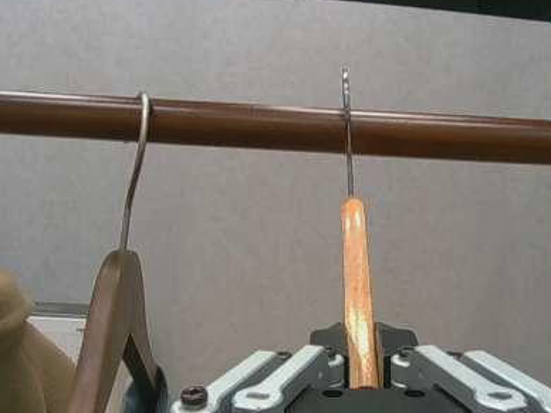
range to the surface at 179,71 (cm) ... 105.2
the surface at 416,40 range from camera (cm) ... 106.5
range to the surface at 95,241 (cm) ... 107.1
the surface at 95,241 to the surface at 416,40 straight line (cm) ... 72.3
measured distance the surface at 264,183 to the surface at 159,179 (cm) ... 19.1
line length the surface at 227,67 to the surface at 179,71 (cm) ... 8.9
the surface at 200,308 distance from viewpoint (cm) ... 104.3
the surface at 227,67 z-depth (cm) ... 105.1
